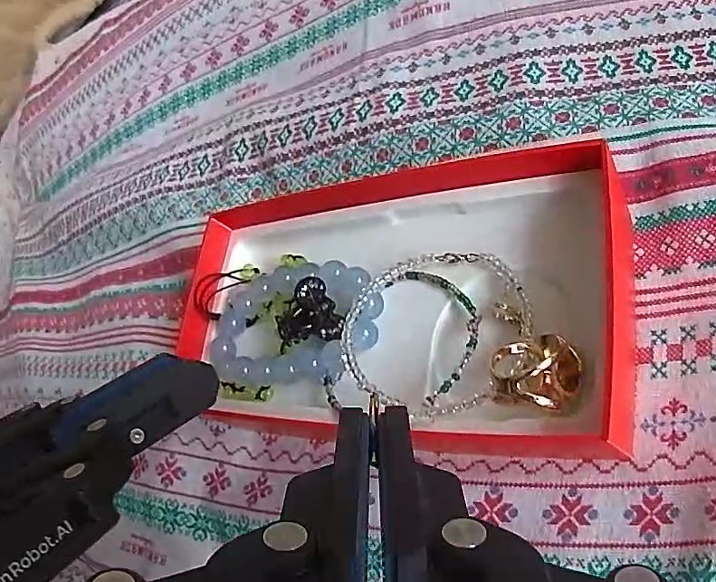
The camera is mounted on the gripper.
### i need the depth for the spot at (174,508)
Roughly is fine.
27 centimeters or so.

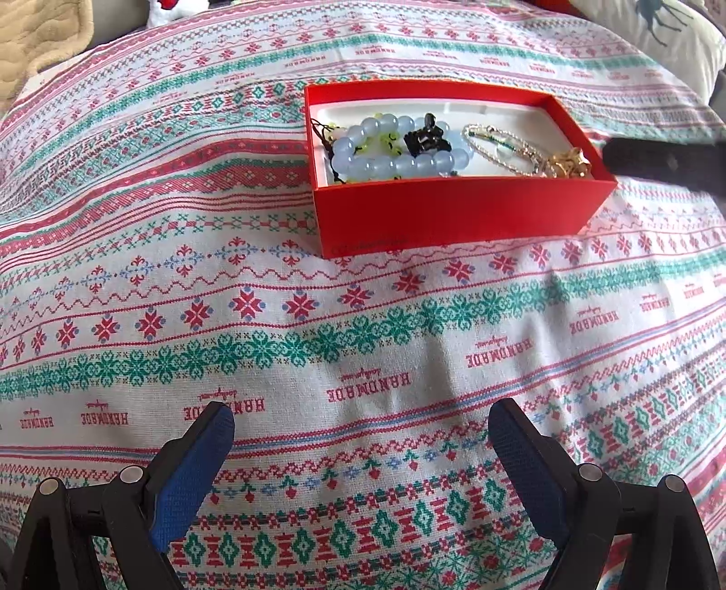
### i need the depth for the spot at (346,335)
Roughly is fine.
17 centimeters or so.

